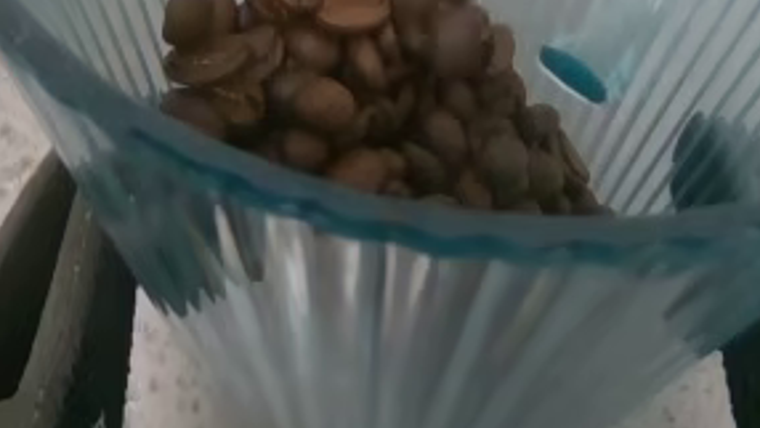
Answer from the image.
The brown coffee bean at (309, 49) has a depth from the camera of 12 cm.
